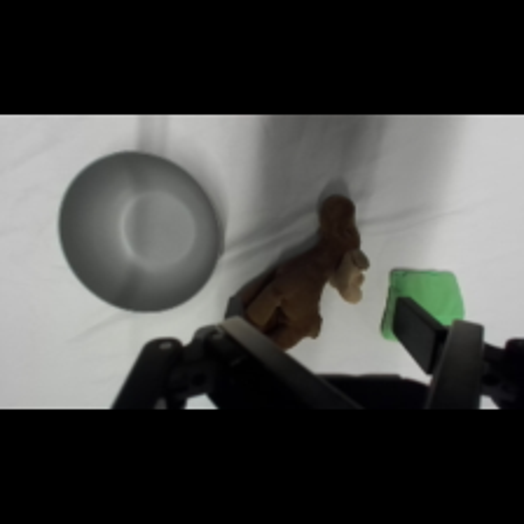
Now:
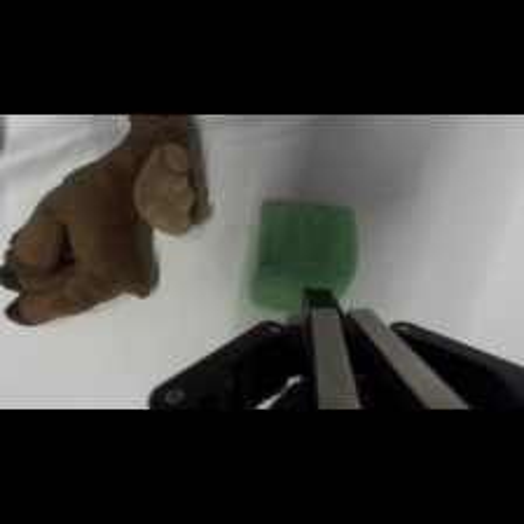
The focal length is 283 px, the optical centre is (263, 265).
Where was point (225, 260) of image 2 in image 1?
[364, 309]
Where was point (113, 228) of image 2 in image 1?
[314, 299]
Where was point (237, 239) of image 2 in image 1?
[373, 295]
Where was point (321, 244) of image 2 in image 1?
[440, 301]
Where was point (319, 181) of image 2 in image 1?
[429, 255]
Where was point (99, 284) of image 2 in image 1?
[300, 333]
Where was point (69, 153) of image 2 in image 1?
[265, 246]
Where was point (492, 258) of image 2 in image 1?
out of view
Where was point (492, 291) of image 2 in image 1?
out of view
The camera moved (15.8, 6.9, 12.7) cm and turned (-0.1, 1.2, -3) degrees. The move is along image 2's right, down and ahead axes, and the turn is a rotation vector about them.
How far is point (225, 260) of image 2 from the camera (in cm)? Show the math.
Same point in image 1: (364, 309)
Lens distortion: small
With the camera's turn undone = (364, 309) rotated by (0.1, -1.2, 3) degrees = (355, 313)
Shift in x = 355 - 225 = 130 px
Pixels from centre = 355 - 263 = 92 px
Depth = (focal length * move right - pixels from centre * move ahead) / shift = (283 * 15.8 - 92 * 12.7) / 130 = (4471.4 - 1168.4) / 130 = 3303 / 130 = 25.4 cm
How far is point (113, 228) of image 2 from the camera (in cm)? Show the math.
Same point in image 1: (314, 299)
Lens distortion: small
With the camera's turn undone = (314, 299) rotated by (0.1, -1.2, 3) degrees = (306, 301)
Shift in x = 306 - 113 = 193 px
Pixels from centre = 306 - 263 = 43 px
Depth = (focal length * move right - pixels from centre * move ahead) / shift = (283 * 15.8 - 43 * 12.7) / 193 = (4471.4 - 546.1) / 193 = 3925.3 / 193 = 20.3 cm
